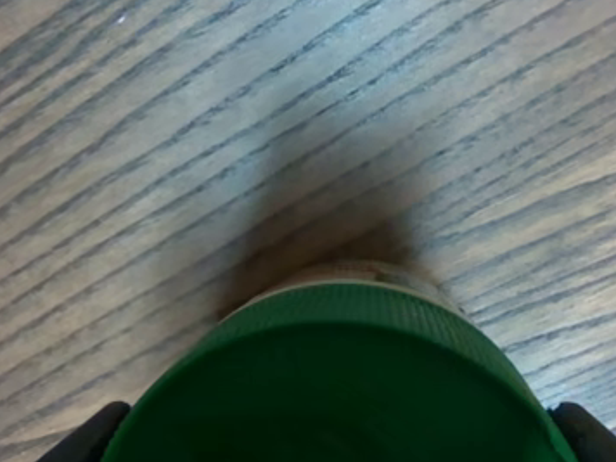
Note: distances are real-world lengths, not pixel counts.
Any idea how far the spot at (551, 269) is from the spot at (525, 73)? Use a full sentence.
The Euclidean distance from the spot at (551, 269) to the spot at (525, 73) measures 5.2 cm.
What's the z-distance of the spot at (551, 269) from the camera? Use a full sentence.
The distance between the lens and the spot at (551, 269) is 14.8 cm.
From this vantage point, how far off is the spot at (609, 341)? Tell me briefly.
The camera depth at the spot at (609, 341) is 15.1 cm.
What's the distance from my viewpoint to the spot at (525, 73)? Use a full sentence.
From the viewpoint of this photo, the spot at (525, 73) is 14.1 cm away.
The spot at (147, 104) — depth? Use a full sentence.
Measured from the camera, the spot at (147, 104) is 14.7 cm away.
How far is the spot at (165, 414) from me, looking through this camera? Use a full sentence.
From the viewpoint of this photo, the spot at (165, 414) is 6.7 cm away.
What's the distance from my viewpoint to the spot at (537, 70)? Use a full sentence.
Seen from the camera, the spot at (537, 70) lies at a depth of 14.1 cm.
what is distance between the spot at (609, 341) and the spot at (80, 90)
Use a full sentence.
The spot at (609, 341) and the spot at (80, 90) sit about 15.7 cm from each other.
